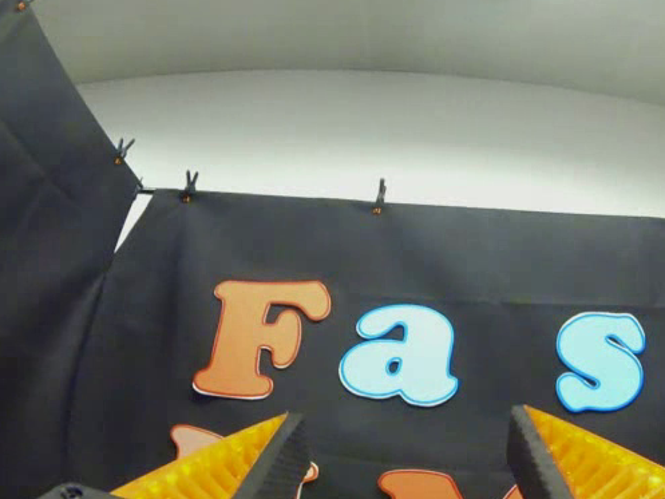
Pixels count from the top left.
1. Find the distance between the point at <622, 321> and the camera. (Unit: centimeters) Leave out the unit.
63
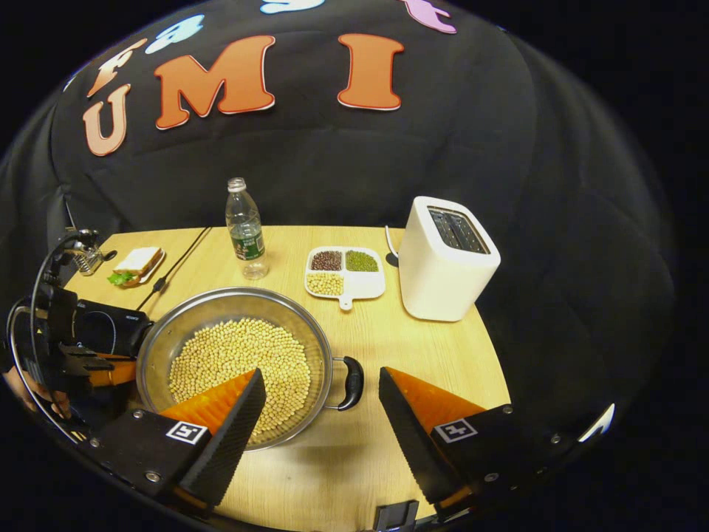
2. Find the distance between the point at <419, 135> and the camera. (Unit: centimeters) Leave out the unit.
52
